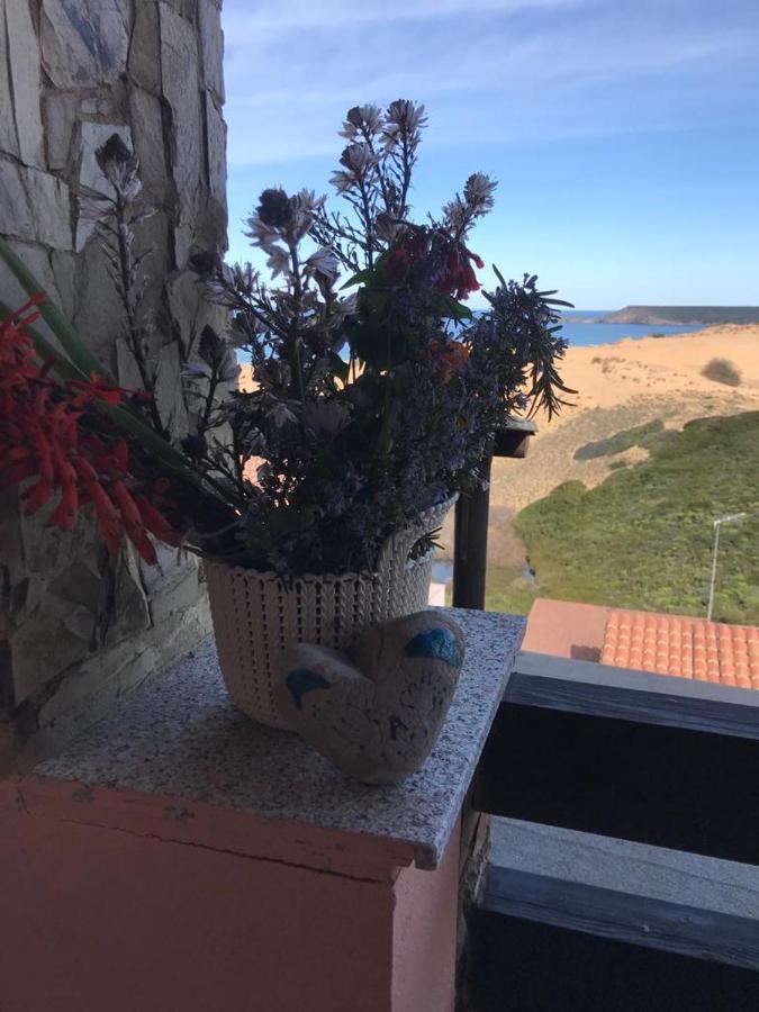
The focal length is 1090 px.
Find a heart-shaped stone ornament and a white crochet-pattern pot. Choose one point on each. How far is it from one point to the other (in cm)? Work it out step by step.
Heart-shaped stone ornament: pixel (376, 694), depth ≈ 68.8 cm
White crochet-pattern pot: pixel (309, 612), depth ≈ 74.4 cm
Offset across the image ≈ 6.5 cm
Depth offset = 74.4 - 68.8 = 5.6 cm
Straight-line distance = √(offset across the image² + depth offset²) = √(6.5² + 5.6²) = 8.6 cm
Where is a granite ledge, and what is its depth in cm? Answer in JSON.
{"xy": [283, 766], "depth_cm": 76.5}
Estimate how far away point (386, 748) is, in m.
0.693
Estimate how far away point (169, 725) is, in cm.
82.3
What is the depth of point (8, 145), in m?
0.708
